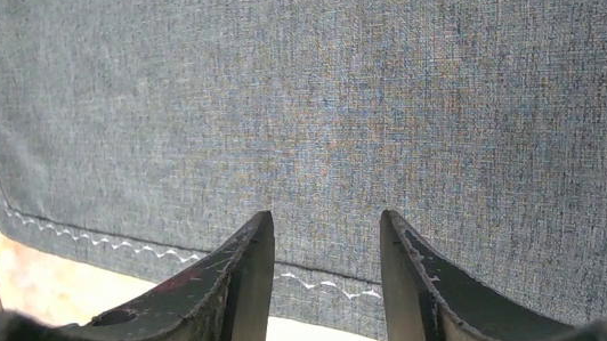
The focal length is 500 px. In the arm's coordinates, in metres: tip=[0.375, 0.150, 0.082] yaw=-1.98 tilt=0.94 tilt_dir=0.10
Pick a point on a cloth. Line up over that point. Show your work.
Cloth: at (499, 56)
Going straight down, the gripper lands at: (415, 193)
Error right in the image ≈ 0.032 m
Error up in the image ≈ 0.053 m
Image right, in the arm's axes = (cos(yaw), sin(yaw)) = (cos(-1.98), sin(-1.98)) = (-0.398, -0.917)
Image up, in the arm's axes = (-sin(yaw), cos(yaw)) = (0.917, -0.398)
Move = error right * image right + error up * image up = 0.032 * (-0.398, -0.917) + 0.053 * (0.917, -0.398) = (0.036, -0.050) m
Goal = tip + move = (0.375, 0.150) + (0.036, -0.050) = (0.411, 0.100) m
Distance to move = sqrt(0.036^2 + (-0.050)^2) = 0.062 m
Lined up already (within 0.02 m)? 0.062 >= 0.02, so no
